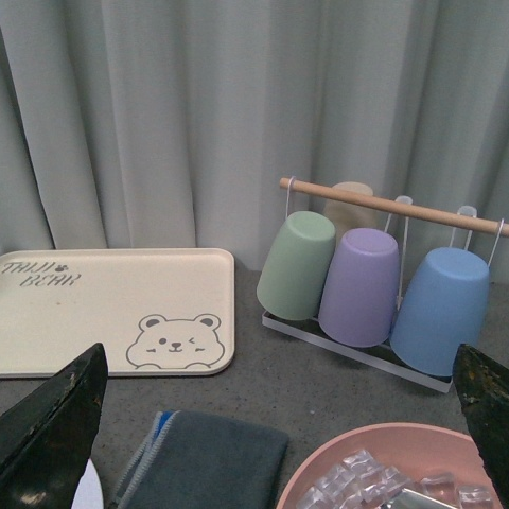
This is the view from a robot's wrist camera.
Gripper needs to go left or right to reach the pink bowl at (421, 450)?
A) left
B) right
Answer: B)
You're looking through the wrist camera. How would you move to aim straight at the cup stand at (381, 357)?
A) 15.2 cm right, 26.1 cm up
B) 15.2 cm left, 26.1 cm up
C) 15.2 cm right, 26.1 cm down
D) 15.2 cm left, 26.1 cm down
Answer: C)
Along the approach vector, what's the offset from the TCP to the cup stand at (381, 357)?
A) 121.2 cm
B) 27.7 cm
C) 13.3 cm
D) 57.9 cm
Answer: B)
From the camera's perspective on the wrist, up or down to point at the pink bowl at (421, 450)?
A) up
B) down
Answer: B)
